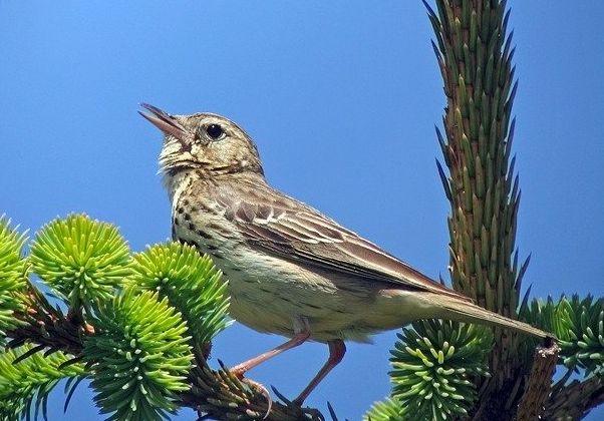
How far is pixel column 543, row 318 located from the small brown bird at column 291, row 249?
9.7cm

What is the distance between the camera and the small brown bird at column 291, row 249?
40.6cm

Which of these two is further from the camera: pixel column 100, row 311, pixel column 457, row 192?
pixel column 457, row 192

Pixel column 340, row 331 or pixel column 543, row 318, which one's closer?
pixel column 543, row 318

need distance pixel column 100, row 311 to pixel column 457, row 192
10.2cm

